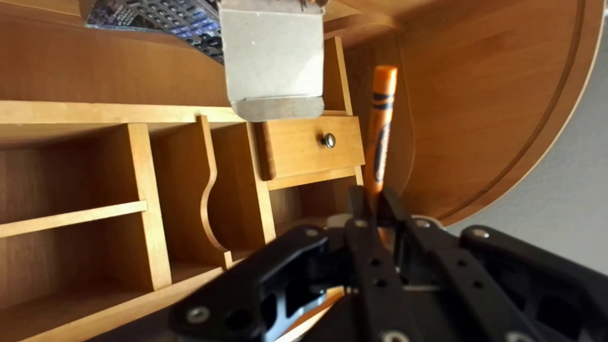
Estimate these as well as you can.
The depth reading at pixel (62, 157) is 40 centimetres.
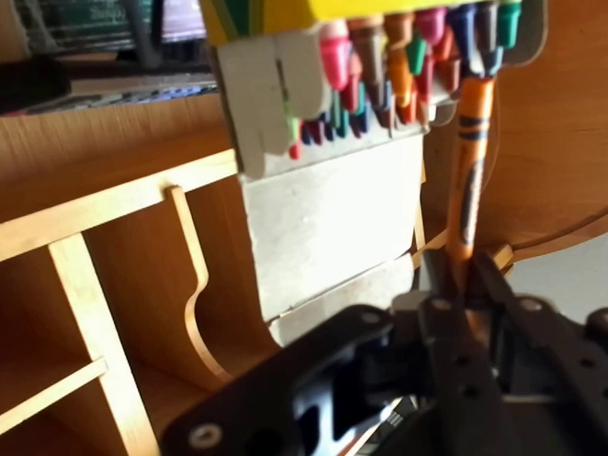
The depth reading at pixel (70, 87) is 15 centimetres.
